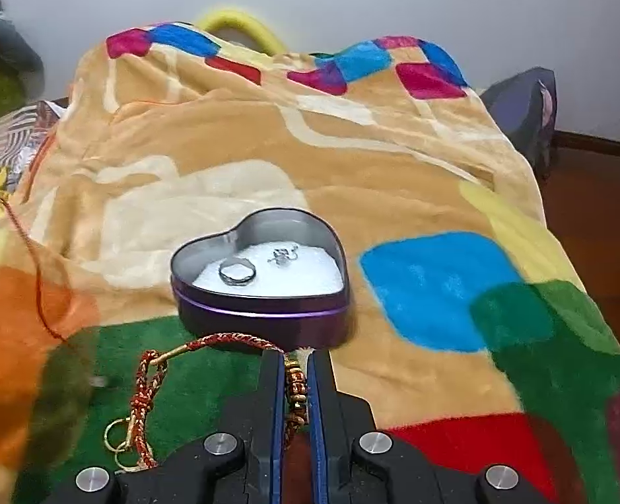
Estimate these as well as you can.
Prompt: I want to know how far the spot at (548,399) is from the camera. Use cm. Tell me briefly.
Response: The estimated depth of the spot at (548,399) from the camera is 17.9 centimetres.

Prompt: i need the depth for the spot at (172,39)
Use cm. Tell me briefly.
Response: The z-distance from the camera to the spot at (172,39) is 67.4 centimetres.

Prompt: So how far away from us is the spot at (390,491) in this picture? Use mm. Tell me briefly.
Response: The distance between the lens and the spot at (390,491) is 66 millimetres.

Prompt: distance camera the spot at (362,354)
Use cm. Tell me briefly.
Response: In camera coordinates, the spot at (362,354) has a depth of 20.8 centimetres.

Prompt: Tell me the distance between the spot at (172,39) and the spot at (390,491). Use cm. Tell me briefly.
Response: As the crow flies, the spot at (172,39) to the spot at (390,491) is 80.5 centimetres.

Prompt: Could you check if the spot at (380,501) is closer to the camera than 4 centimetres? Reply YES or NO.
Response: NO

